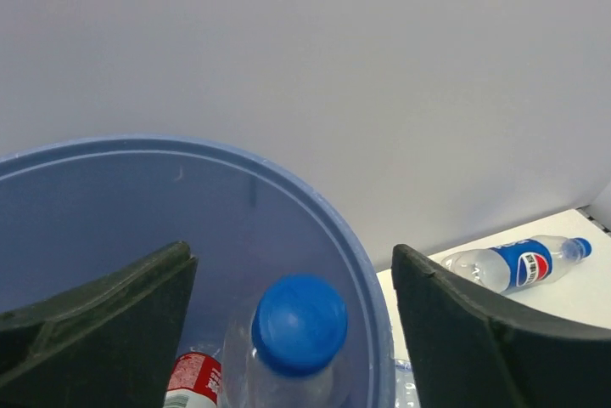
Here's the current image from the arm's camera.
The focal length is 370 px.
Right now, the blue-capped bottle located at (518, 265) is 41.6 cm from the gripper tips.
The off-center distance of the blue bin located at (58, 212) from the gripper centerline is 14.4 cm to the left.
The forward offset of the blue bin located at (58, 212) from the gripper's fingertips along the gripper's axis is 5.5 cm.
